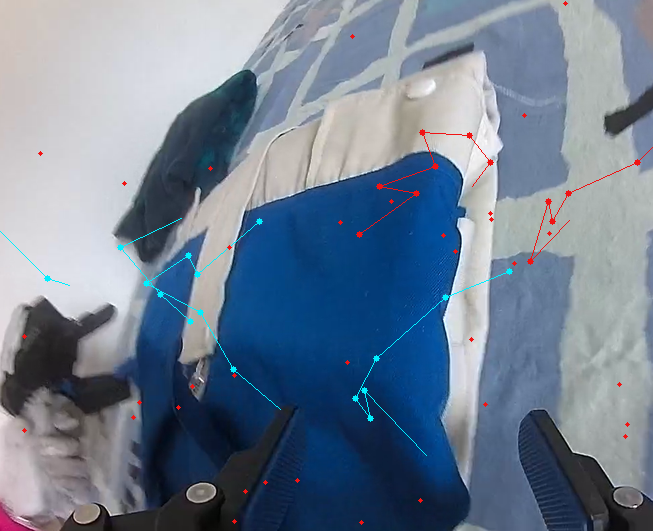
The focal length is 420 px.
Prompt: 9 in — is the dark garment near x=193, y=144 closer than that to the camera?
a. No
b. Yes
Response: a. No

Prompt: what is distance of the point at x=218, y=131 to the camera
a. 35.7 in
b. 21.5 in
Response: b. 21.5 in

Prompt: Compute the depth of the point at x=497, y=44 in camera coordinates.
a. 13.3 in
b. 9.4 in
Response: b. 9.4 in

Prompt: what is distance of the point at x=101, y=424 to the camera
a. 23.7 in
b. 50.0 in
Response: a. 23.7 in

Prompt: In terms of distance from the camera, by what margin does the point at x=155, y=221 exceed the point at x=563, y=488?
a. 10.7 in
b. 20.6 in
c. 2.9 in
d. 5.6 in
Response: b. 20.6 in

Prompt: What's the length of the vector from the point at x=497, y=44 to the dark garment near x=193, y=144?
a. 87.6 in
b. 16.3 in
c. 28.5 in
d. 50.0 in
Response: b. 16.3 in

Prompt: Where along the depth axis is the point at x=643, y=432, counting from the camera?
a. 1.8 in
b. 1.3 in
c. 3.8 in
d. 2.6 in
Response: c. 3.8 in

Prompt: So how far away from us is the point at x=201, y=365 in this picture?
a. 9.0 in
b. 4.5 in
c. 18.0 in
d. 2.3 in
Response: a. 9.0 in

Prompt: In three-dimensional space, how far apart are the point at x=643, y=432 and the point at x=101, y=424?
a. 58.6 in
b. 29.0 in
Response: b. 29.0 in

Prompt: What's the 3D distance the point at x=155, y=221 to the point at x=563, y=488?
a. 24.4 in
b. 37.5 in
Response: a. 24.4 in

